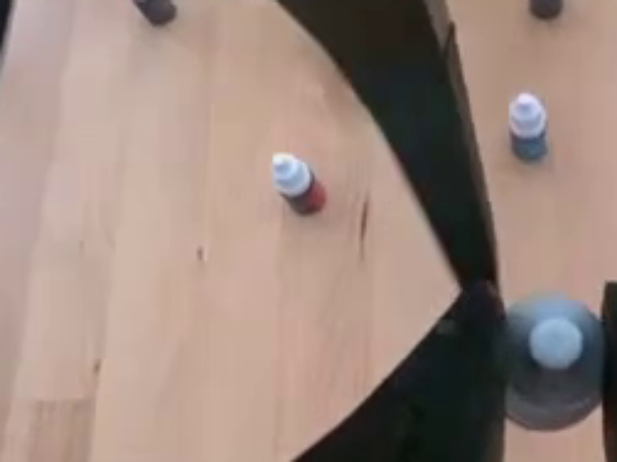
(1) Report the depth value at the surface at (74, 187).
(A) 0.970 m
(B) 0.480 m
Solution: B
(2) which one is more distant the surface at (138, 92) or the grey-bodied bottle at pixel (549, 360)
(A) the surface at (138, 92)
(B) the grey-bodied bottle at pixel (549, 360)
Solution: A
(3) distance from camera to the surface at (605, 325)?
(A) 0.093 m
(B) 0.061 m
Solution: A
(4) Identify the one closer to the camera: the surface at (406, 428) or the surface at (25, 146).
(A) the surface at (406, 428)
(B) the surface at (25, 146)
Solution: A
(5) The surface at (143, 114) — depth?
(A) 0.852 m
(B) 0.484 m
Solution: B
